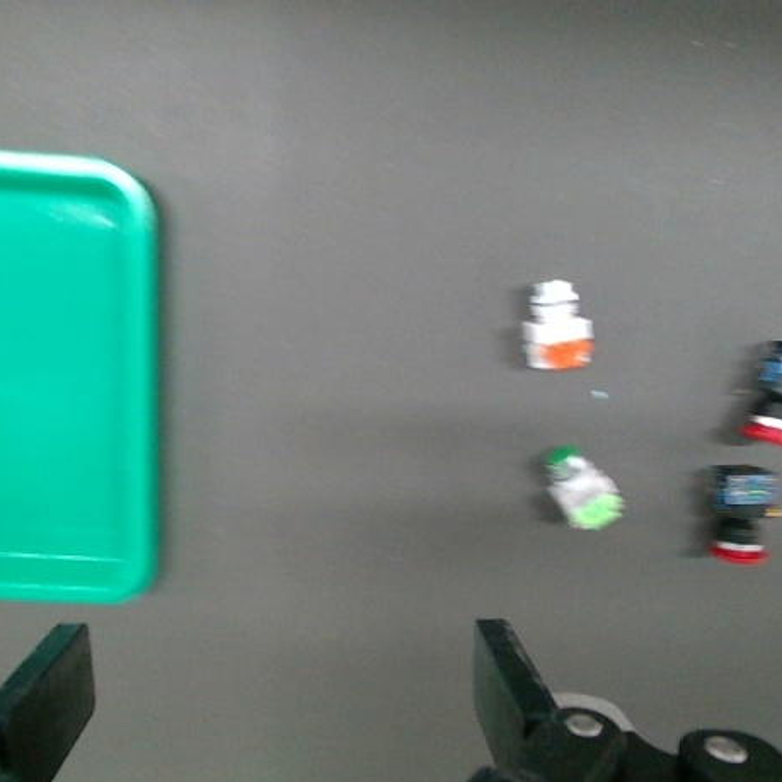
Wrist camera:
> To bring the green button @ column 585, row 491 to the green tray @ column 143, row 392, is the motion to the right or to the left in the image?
Left
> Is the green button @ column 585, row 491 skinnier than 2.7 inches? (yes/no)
Yes
